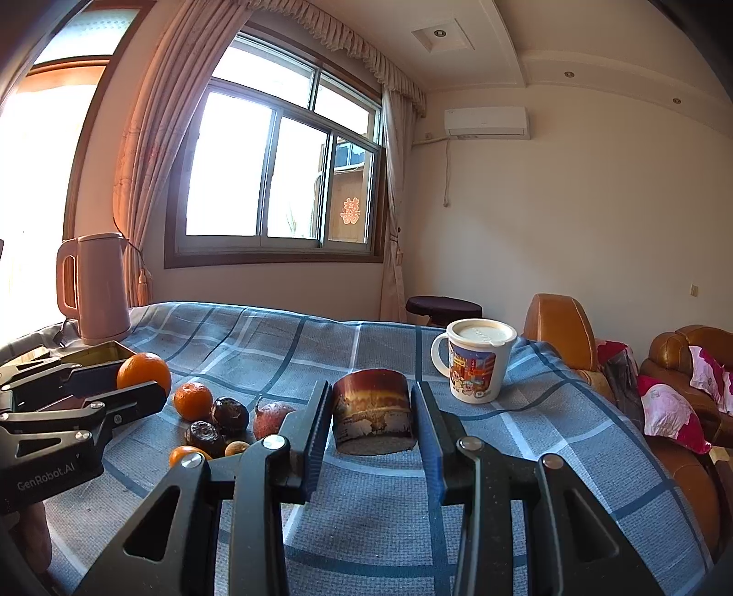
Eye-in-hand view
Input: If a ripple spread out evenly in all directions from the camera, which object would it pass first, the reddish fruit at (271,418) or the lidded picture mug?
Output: the reddish fruit
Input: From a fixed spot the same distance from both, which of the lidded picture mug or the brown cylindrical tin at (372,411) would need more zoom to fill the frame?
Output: the brown cylindrical tin
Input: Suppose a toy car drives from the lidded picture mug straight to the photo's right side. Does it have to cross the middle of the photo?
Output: no
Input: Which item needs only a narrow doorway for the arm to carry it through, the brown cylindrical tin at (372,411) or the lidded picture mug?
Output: the brown cylindrical tin
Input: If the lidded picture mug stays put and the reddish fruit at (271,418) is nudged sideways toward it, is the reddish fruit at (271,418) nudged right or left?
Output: right
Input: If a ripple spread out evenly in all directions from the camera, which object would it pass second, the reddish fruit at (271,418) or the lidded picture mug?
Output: the lidded picture mug
